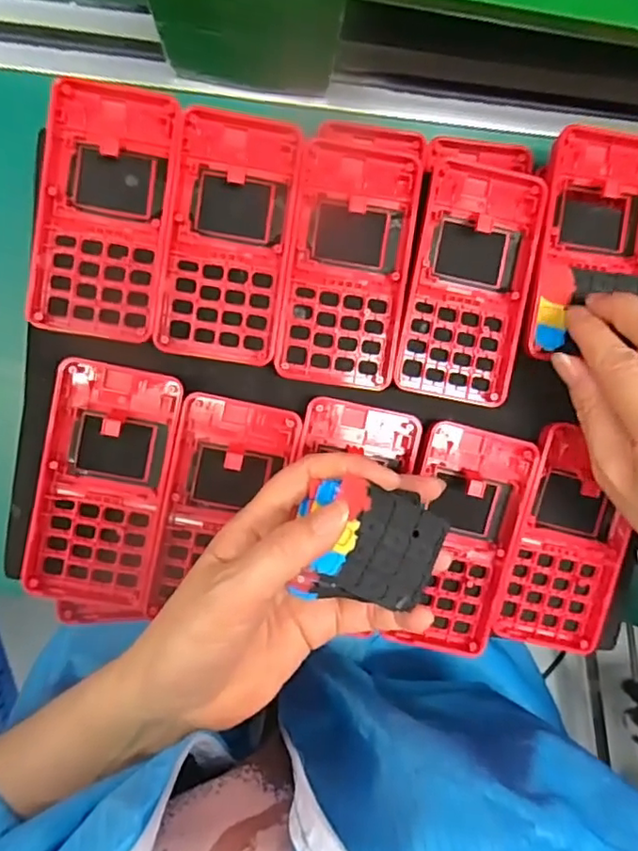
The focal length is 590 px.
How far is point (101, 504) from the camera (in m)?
0.293
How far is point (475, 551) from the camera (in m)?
0.312
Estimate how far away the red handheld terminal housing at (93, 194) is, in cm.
29.3
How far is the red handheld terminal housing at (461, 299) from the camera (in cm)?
31.1
